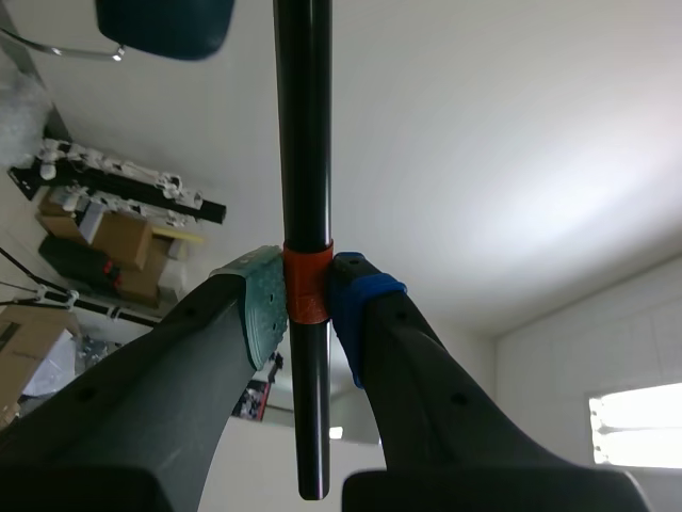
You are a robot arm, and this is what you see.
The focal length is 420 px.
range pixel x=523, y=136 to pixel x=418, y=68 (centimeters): 40.9
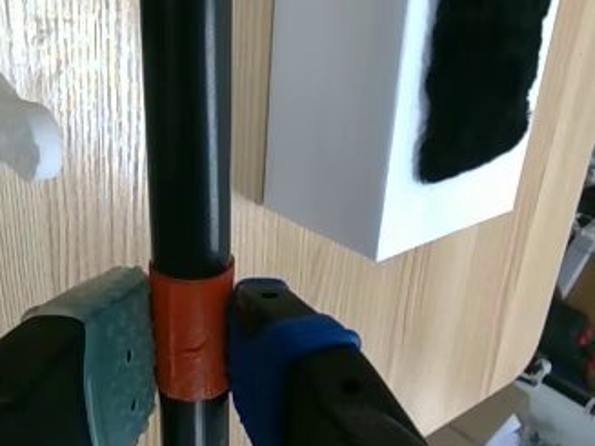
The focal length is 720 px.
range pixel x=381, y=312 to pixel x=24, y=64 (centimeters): 29.4
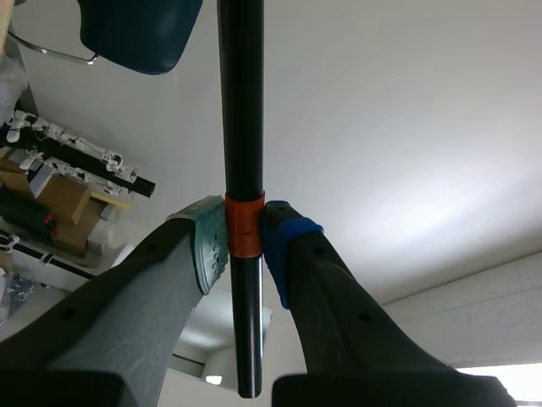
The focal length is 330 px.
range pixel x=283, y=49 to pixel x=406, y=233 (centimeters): 113.9
